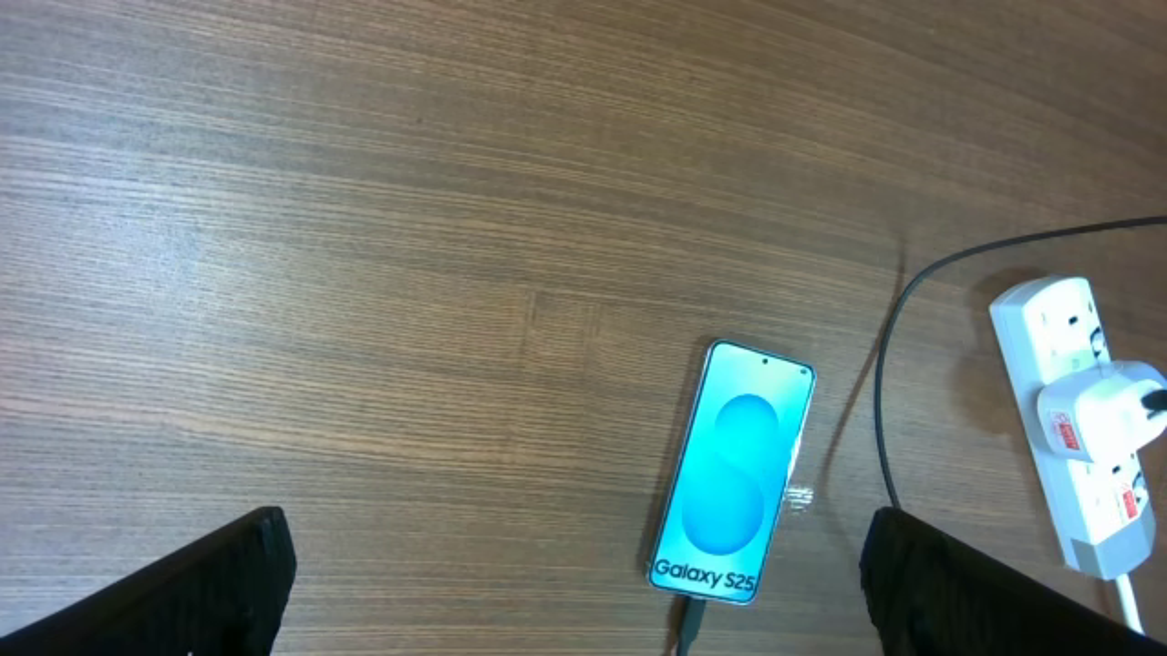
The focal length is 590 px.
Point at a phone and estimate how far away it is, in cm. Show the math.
Pixel: (748, 418)
Endpoints: (699, 597), (765, 354)
Apparent span = √((765 − 699)² + (597 − 354)²) = 252 px
Physical span ≈ 14.5 cm
Distance = focal length × physical span ÷ apparent span = 590 × 14.5 ÷ 252 = 33.9 cm
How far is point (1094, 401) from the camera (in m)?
0.346
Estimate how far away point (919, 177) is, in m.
0.374
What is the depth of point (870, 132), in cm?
36.4
